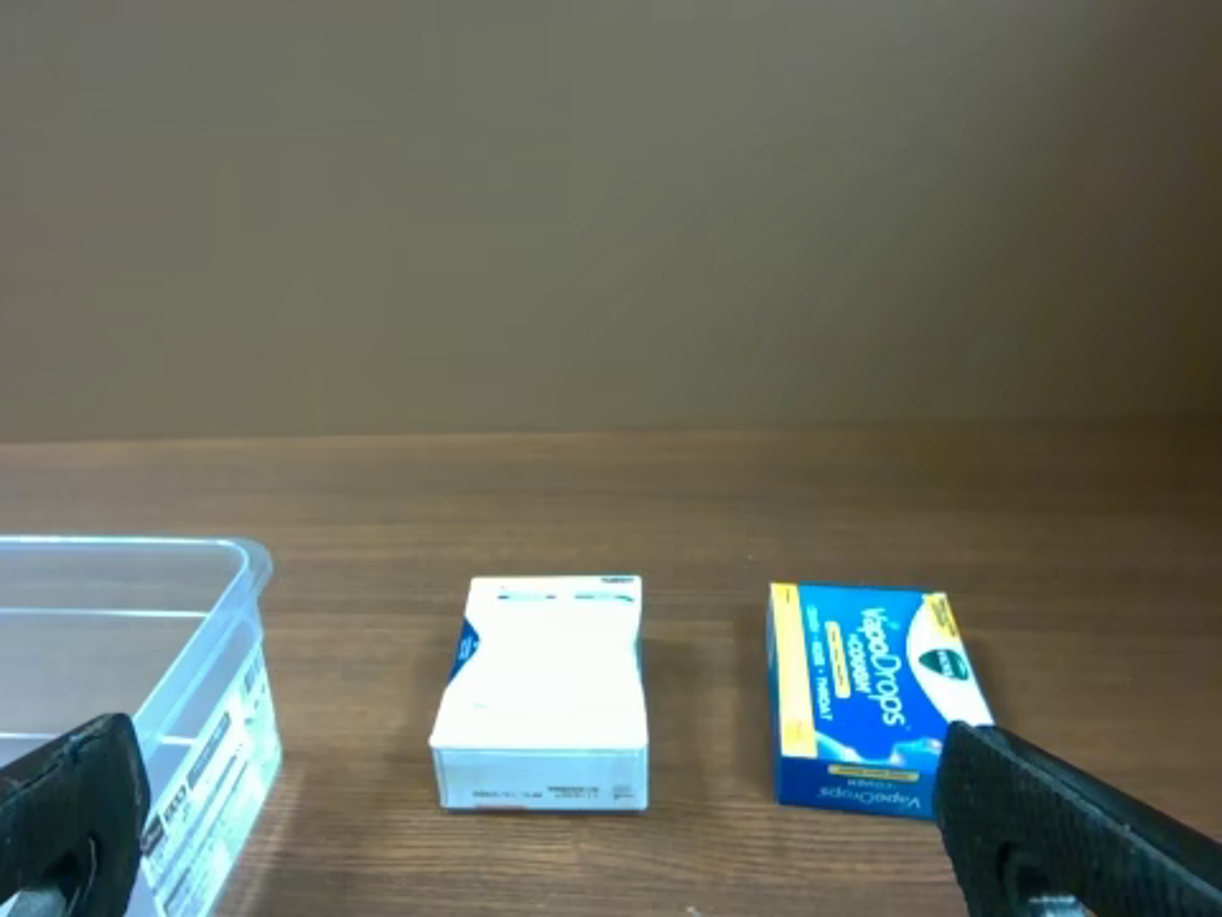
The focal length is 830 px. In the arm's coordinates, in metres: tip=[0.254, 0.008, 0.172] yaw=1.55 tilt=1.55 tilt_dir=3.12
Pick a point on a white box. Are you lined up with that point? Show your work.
White box: at (548, 694)
Going straight down, the gripper lands: below the picture
Offset right in the picture ~ -0.013 m
Offset up in the picture ~ 0.176 m
Picture right, in the arm's axes = (cos(yaw), sin(yaw)) = (cos(1.55), sin(1.55)) = (0.021, 1.000)
Picture up, in the arm's axes = (-sin(yaw), cos(yaw)) = (-1.000, 0.021)
Move = offset right * picture right + offset up * picture up = -0.013 * (0.021, 1.000) + 0.176 * (-1.000, 0.021) = (-0.176, -0.009) m
Target = tip + move = (0.254, 0.008) + (-0.176, -0.009) = (0.078, -0.001) m
Length of the move = sqrt((-0.176)**2 + (-0.009)**2) = 0.176 m
Lined up (within 0.02 m)? 0.176 >= 0.02, so no
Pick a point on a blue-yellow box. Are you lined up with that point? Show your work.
Blue-yellow box: at (871, 694)
Going straight down, the gripper lands: below the picture
Offset right in the picture ~ 0.114 m
Offset up in the picture ~ 0.183 m
Picture right, in the arm's axes = (cos(yaw), sin(yaw)) = (cos(1.55), sin(1.55)) = (0.021, 1.000)
Picture up, in the arm's axes = (-sin(yaw), cos(yaw)) = (-1.000, 0.021)
Move = offset right * picture right + offset up * picture up = 0.114 * (0.021, 1.000) + 0.183 * (-1.000, 0.021) = (-0.181, 0.118) m
Target = tip + move = (0.254, 0.008) + (-0.181, 0.118) = (0.073, 0.126) m
Length of the move = sqrt((-0.181)**2 + 0.118**2) = 0.216 m
Lined up (within 0.02 m)? 0.216 >= 0.02, so no
